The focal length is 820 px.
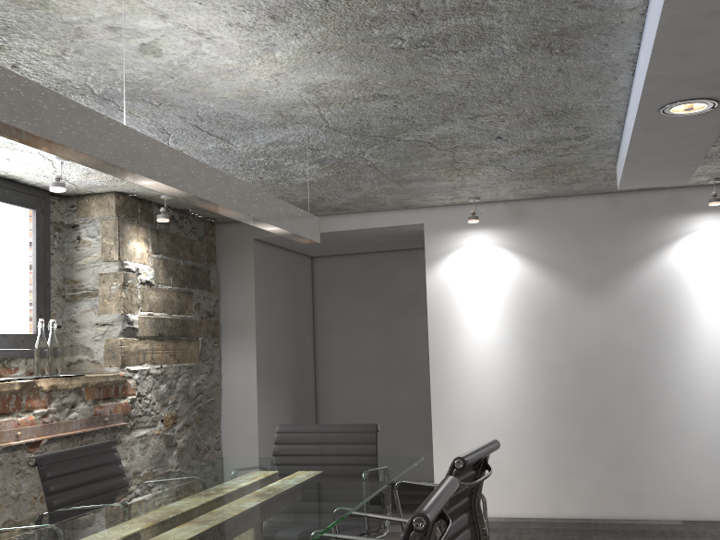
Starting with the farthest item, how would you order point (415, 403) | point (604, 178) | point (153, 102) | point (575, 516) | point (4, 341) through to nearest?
point (415, 403), point (575, 516), point (604, 178), point (4, 341), point (153, 102)

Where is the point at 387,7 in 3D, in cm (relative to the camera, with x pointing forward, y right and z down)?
(240, 8, -76)

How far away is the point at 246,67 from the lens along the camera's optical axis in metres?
2.87

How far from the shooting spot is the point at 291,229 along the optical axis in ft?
10.5

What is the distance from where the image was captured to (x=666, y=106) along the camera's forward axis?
118 inches

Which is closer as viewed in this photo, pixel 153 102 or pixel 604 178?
pixel 153 102

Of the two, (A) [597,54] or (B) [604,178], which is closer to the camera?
(A) [597,54]

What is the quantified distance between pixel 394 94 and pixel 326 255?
419 centimetres

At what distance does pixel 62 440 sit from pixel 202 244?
2079mm

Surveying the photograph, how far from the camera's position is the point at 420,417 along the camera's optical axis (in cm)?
705

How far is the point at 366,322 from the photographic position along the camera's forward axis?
724 centimetres

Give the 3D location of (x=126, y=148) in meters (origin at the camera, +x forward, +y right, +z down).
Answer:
(2.06, -0.58, -0.30)

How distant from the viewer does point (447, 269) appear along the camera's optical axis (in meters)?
5.72

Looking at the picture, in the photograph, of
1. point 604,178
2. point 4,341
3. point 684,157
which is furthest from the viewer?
point 604,178

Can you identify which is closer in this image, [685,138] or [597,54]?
[597,54]

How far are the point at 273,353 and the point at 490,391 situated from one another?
177cm

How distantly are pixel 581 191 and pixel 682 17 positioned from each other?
10.7ft

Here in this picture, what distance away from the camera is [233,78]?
298 centimetres

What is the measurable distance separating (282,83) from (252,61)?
0.25 m

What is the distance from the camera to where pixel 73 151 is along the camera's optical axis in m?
1.87

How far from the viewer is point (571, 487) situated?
537 cm

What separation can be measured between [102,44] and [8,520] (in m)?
2.33

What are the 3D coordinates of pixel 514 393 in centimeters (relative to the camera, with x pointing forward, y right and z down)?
(552, 105, 84)
